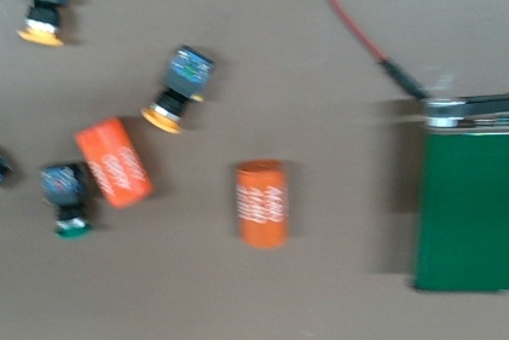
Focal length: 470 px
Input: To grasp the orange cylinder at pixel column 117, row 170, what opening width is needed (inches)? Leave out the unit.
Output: 1.9
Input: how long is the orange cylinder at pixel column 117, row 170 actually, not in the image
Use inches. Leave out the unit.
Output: 3.3
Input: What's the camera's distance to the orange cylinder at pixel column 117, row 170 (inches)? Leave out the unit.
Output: 18.0
